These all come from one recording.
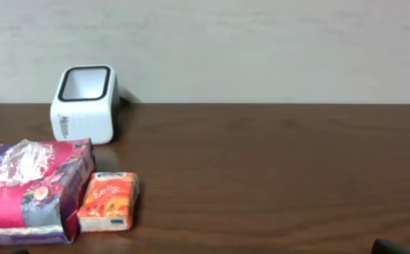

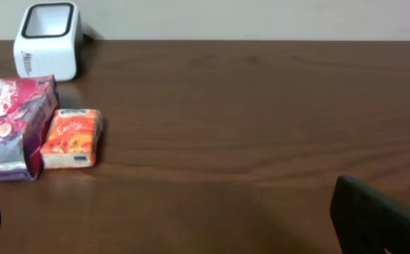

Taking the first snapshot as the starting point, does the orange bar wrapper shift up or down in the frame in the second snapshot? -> Up.
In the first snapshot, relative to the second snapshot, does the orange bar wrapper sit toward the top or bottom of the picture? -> Bottom.
